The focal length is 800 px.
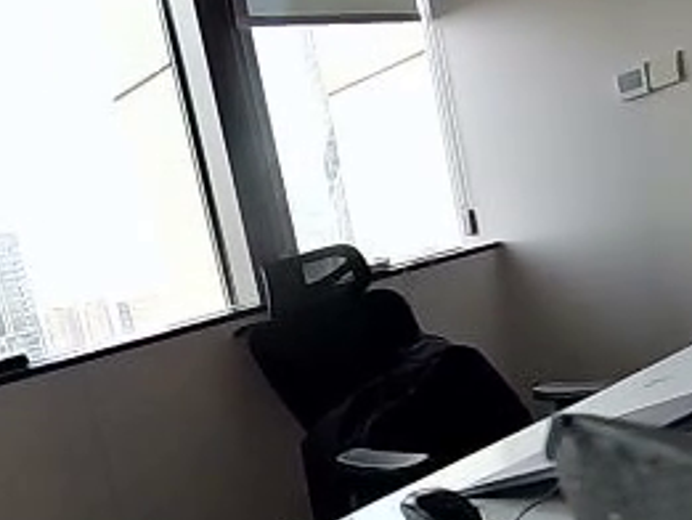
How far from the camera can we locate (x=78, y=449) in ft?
5.205

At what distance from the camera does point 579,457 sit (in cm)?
8.8

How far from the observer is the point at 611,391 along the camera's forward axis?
4.361 feet

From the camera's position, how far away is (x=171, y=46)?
7.102 ft

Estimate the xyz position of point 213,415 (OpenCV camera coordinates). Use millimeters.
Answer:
(-304, 356, 1823)

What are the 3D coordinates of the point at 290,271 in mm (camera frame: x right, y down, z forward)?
(-138, 29, 2005)

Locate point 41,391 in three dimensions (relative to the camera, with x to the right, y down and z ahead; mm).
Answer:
(-621, 261, 1559)

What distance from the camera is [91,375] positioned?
1.639m

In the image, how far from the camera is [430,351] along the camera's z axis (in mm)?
1905

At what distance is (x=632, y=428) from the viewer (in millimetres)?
81

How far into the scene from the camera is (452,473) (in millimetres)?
1034

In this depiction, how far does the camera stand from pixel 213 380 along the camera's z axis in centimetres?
184.1

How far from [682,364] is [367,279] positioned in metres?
0.819
